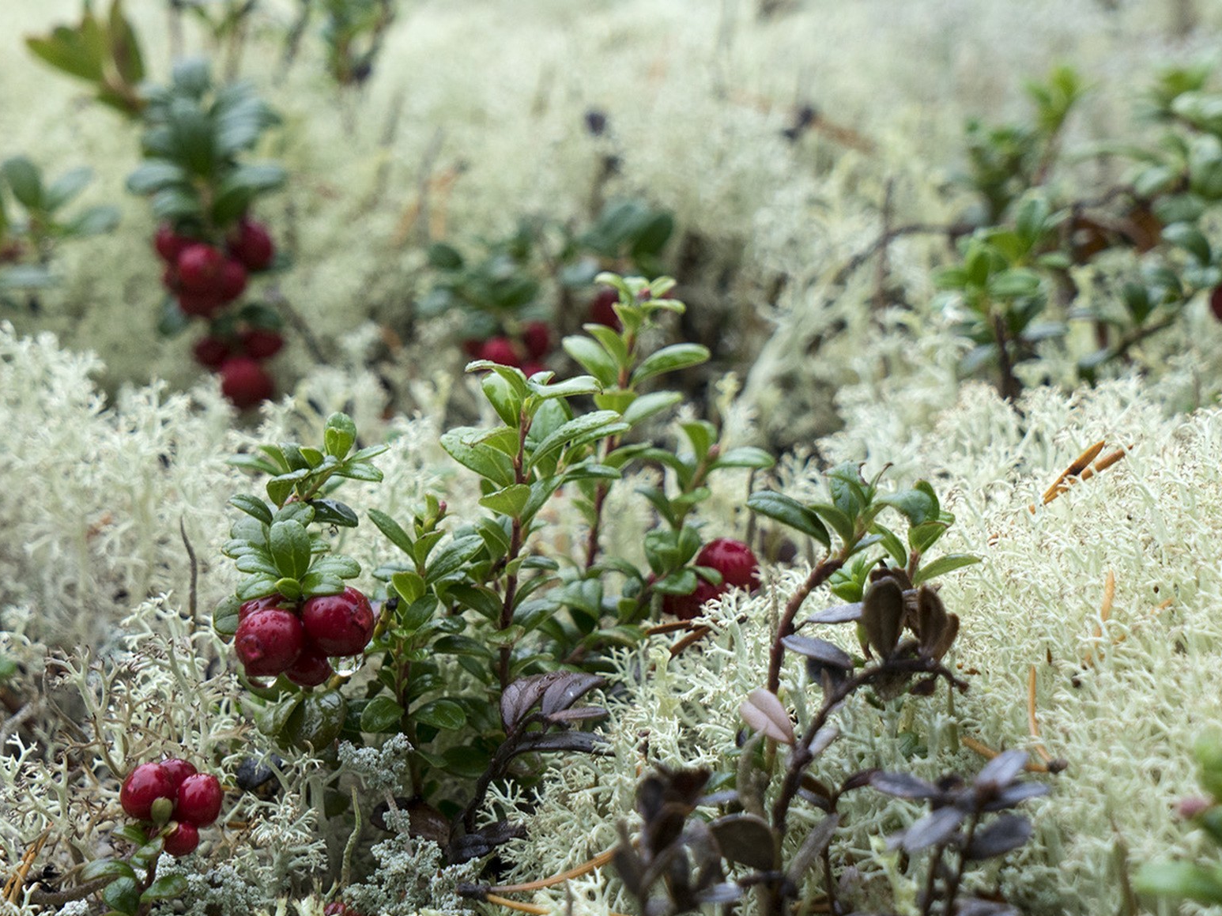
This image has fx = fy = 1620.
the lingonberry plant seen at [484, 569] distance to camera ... 0.196 m
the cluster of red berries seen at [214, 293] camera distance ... 0.302 m
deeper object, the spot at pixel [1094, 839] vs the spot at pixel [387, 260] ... the spot at pixel [387, 260]
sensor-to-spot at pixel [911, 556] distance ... 0.184 m
